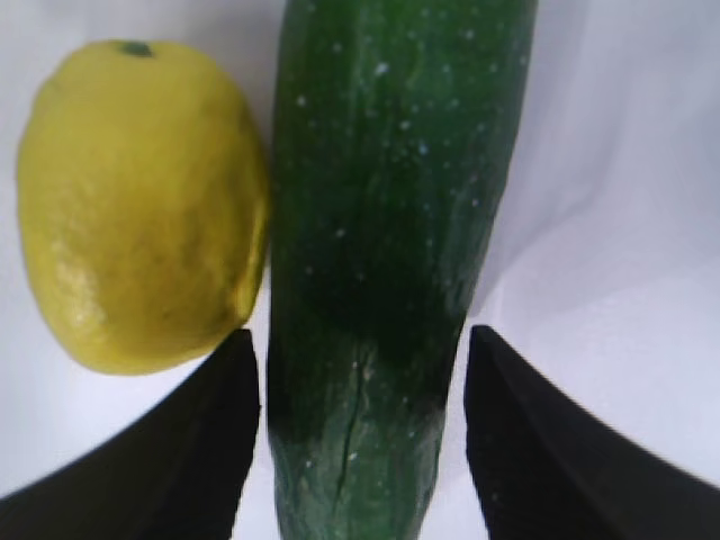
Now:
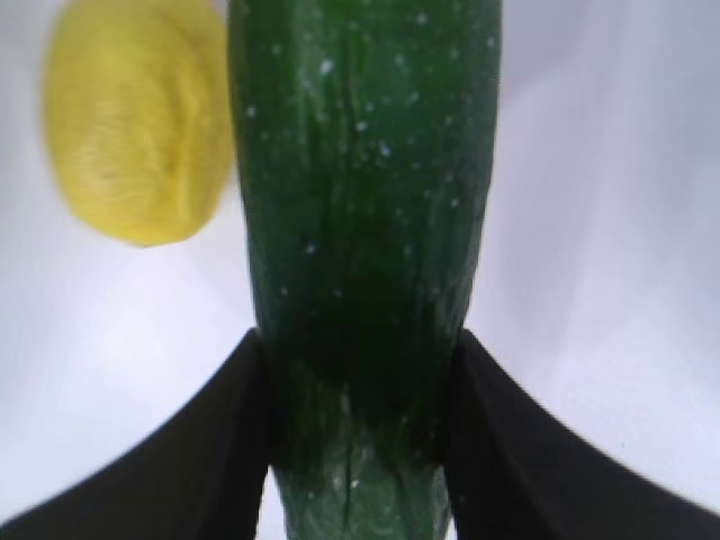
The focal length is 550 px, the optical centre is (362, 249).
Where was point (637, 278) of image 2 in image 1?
out of view
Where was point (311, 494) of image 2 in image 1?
moved
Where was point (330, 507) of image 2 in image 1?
moved
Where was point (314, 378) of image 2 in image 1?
moved
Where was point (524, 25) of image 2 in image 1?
[572, 28]
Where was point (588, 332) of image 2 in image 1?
[671, 399]
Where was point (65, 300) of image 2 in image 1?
[39, 392]
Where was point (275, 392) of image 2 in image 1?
on the gripper
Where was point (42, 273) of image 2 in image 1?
[8, 365]
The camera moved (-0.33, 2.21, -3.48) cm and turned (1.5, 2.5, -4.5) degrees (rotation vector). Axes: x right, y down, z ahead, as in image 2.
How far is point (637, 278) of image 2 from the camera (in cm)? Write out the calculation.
Same point in image 1: out of view, so can't triangulate
Estimated depth ≈ 17.4 cm
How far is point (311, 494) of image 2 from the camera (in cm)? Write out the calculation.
Same point in image 1: it moved, so can't triangulate
Estimated depth ≈ 10.4 cm
